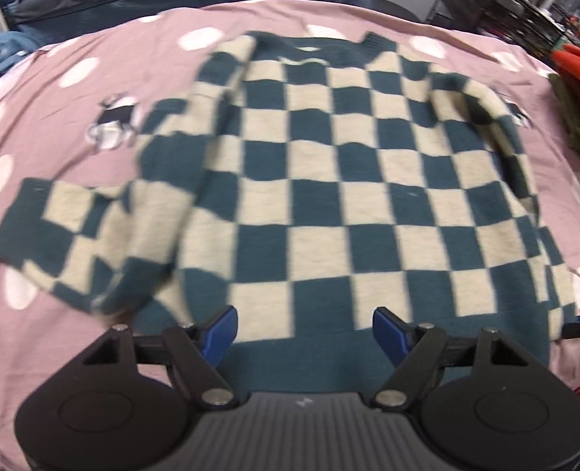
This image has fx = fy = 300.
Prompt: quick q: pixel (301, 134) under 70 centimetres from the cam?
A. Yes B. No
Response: A

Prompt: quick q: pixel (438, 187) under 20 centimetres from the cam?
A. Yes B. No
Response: B

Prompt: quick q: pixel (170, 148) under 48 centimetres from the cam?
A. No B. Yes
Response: B

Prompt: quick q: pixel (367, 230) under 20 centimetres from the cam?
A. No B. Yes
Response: A

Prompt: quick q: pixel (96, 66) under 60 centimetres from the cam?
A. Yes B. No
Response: A

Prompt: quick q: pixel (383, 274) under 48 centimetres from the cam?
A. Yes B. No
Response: A

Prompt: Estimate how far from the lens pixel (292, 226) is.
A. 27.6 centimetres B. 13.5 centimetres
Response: A

